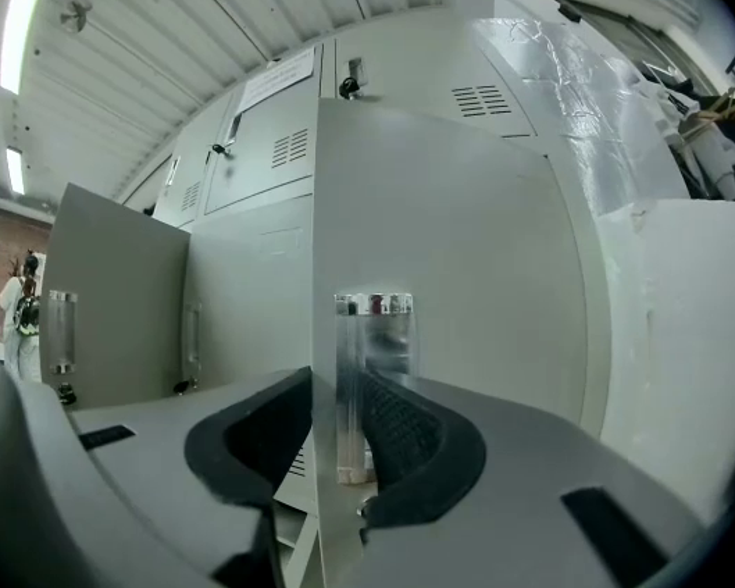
When you look at this picture and think about how far things are from the camera, which would you say is nearer, the spot at (x=214, y=319) or the spot at (x=474, y=164)?
spot at (x=474, y=164)
checking depth order, the spot at (x=427, y=310) or the spot at (x=153, y=193) nearer the camera?
spot at (x=427, y=310)
i need the depth for the spot at (x=455, y=132)
Give it in metres. No need to be exact.
0.20
Tell me the distance from the camera to the spot at (x=167, y=313). Give it in metres. No need to be exact.
0.27
What's the depth of the spot at (x=507, y=214) in this frame? Give it in metres. No need to be exact.
0.19
